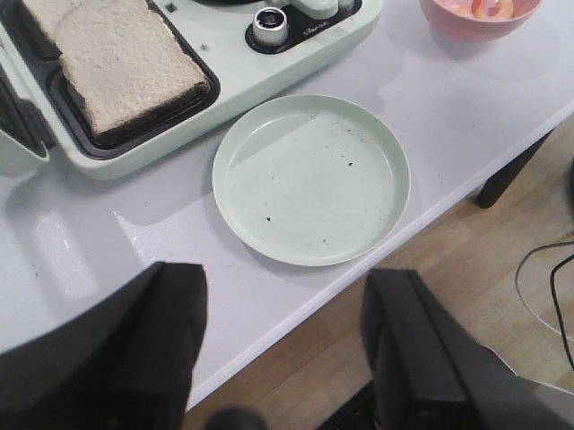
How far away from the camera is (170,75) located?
15.93 inches

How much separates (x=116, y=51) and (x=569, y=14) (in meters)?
0.527

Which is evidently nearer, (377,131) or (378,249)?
(378,249)

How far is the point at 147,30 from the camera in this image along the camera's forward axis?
16.41 inches

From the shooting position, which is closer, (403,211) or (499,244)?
(403,211)

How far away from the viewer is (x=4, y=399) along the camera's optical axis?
6.1 centimetres

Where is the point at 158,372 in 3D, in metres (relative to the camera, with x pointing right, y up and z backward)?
(-0.023, -0.031, -0.079)

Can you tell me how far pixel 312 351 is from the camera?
1.134m

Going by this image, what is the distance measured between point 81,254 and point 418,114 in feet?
1.188

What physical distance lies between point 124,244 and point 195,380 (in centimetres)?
13.9

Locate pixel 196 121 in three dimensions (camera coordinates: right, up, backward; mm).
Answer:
(-83, 68, -402)

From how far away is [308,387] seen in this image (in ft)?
3.597

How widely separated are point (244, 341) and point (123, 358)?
0.992 ft

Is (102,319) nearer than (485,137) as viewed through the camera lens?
Yes

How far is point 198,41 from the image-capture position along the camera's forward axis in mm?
437

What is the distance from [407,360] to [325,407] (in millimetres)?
1108

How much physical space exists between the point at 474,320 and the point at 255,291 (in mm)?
973

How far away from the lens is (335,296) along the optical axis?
39.5 cm

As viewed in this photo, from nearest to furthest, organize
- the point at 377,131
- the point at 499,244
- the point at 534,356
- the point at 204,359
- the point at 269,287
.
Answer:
the point at 204,359 < the point at 269,287 < the point at 377,131 < the point at 534,356 < the point at 499,244

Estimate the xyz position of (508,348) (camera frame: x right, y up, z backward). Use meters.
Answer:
(0.565, -0.390, -1.140)

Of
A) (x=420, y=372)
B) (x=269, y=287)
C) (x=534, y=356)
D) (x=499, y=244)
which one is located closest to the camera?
(x=420, y=372)

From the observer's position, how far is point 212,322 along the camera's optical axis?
0.376 meters

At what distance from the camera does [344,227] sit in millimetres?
409
